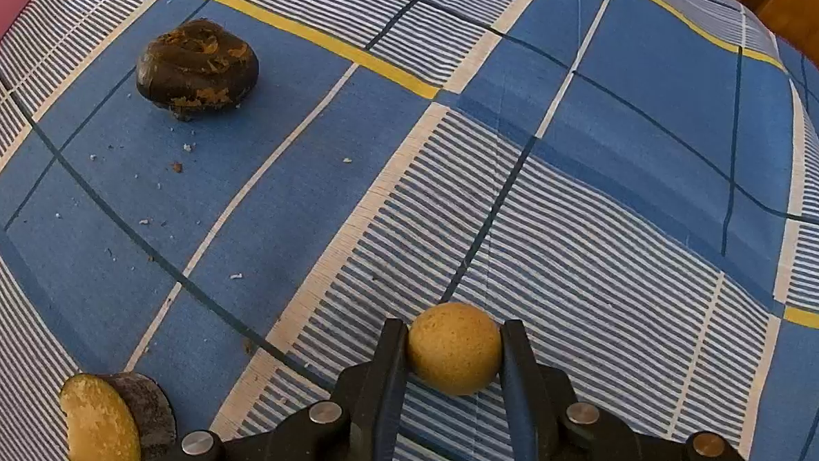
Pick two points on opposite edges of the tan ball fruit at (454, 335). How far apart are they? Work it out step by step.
Real size ≈ 2.6 cm
Edges: (454, 302), (454, 397)
Apparent size = 397 - 302 = 95 px
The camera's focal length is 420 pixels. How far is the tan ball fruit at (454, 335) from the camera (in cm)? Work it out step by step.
Depth = focal length × real size / apparent size = 420 × 2.6 / 95 = 11.5 cm
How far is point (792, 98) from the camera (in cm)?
18.4
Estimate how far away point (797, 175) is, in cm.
16.4
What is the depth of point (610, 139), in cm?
16.5
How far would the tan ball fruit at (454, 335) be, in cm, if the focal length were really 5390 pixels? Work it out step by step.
Depth = focal length × real size / apparent size = 5390 × 2.6 / 95 = 147.5 cm
